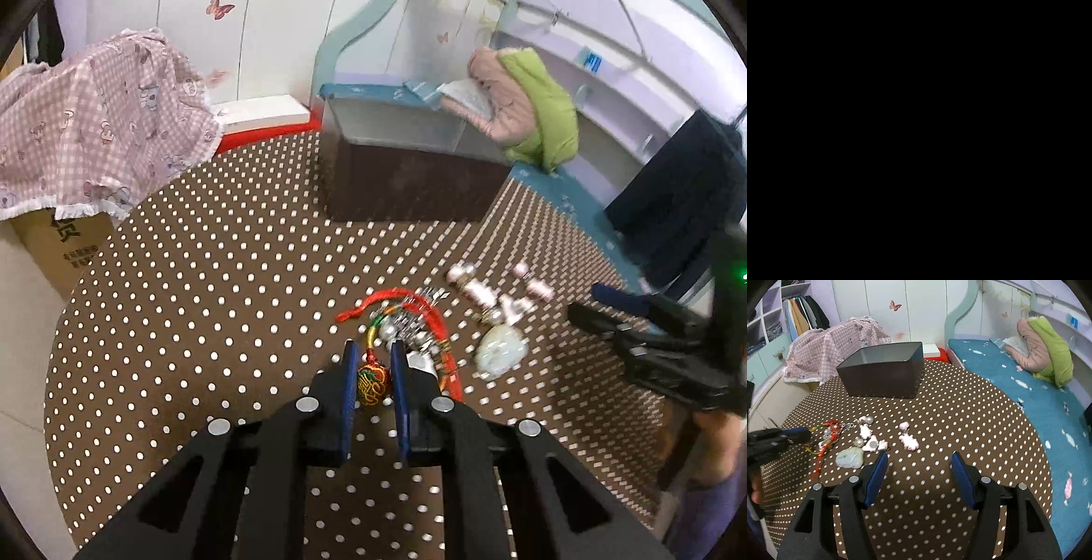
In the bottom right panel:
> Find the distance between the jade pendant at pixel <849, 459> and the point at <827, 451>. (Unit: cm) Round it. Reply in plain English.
Between the jade pendant at pixel <849, 459> and the point at <827, 451>, the distance is 6cm.
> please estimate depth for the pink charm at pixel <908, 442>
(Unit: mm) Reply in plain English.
Looking through the camera, the pink charm at pixel <908, 442> is about 154mm away.
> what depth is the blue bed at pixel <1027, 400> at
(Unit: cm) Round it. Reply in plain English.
The camera sees the blue bed at pixel <1027, 400> at a depth of 57cm.
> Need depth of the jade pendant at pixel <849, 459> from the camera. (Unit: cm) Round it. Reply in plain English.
The jade pendant at pixel <849, 459> appears at a camera distance of 14cm.
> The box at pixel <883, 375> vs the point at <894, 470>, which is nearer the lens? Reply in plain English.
For the box at pixel <883, 375> versus the point at <894, 470>, closer to the camera is the point at <894, 470>.
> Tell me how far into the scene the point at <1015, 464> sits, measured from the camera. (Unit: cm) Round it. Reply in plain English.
The distance from the camera to the point at <1015, 464> is 12cm.
